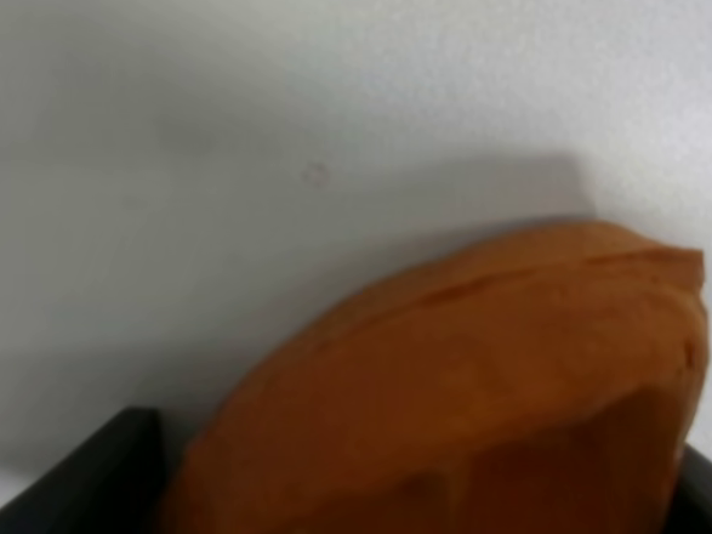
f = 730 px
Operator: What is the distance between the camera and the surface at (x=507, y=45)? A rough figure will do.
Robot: The depth is 9 cm.
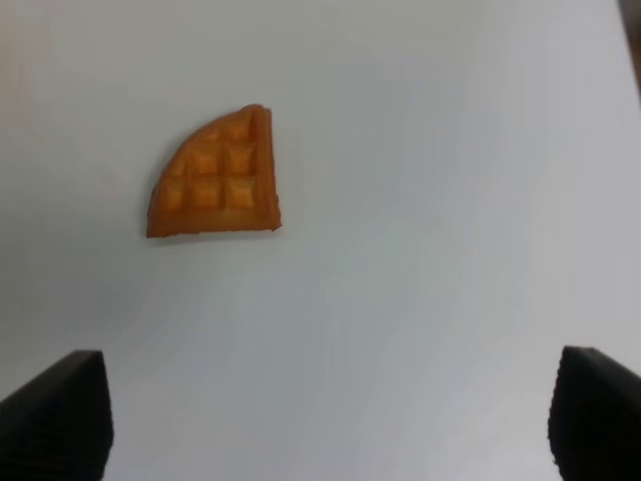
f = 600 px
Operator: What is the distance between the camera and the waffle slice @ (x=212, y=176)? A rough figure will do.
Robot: The depth is 38 cm.
